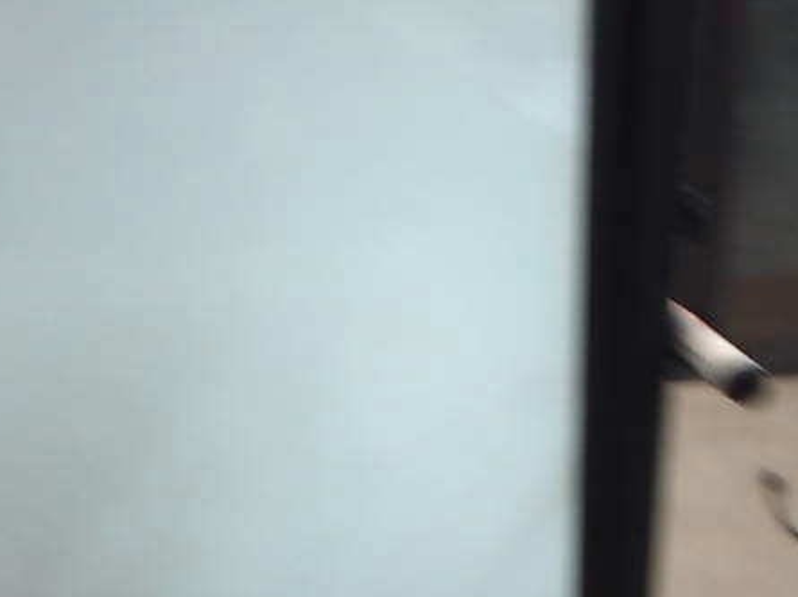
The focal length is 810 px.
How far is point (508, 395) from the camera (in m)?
0.350
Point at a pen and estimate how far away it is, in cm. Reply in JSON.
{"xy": [711, 354], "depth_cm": 30.4}
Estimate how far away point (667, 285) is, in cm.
31.5
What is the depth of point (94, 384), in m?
0.341
